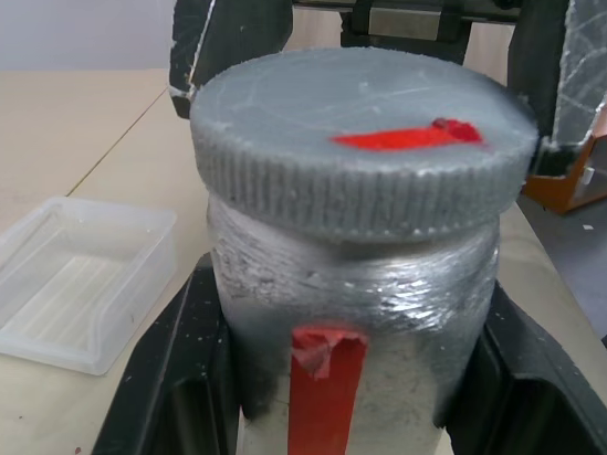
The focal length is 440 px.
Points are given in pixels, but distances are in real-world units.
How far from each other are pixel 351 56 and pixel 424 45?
4.4 cm

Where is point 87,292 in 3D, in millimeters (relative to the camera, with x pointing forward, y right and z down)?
(268, -136, 41)

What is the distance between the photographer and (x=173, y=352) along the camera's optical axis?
61 mm

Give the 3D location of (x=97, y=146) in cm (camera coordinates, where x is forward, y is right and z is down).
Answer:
(44.0, -21.1, -8.4)

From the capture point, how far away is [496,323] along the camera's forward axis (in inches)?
2.67

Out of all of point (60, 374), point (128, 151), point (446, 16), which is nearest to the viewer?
point (446, 16)

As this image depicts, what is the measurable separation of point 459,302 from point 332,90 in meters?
0.034

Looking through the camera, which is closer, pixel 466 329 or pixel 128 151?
pixel 466 329

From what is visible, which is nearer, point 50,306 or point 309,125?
point 309,125

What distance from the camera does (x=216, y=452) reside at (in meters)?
0.066

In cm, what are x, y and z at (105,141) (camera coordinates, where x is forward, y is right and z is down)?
(44.6, -20.6, -9.0)

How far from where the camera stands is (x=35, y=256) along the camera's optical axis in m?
0.275

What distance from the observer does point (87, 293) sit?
267 millimetres

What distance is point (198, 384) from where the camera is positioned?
58 millimetres

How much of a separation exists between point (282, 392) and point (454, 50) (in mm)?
86

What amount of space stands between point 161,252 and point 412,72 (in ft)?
0.746

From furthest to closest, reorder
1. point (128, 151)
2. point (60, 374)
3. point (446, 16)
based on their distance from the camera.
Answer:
point (128, 151) → point (60, 374) → point (446, 16)

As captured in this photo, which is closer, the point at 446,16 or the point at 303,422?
the point at 303,422

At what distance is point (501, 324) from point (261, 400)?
3.9 cm

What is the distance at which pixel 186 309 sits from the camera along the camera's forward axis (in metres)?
0.069

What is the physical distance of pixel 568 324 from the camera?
0.847 ft

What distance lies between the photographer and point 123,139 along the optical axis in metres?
0.452

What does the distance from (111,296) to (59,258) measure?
0.313ft
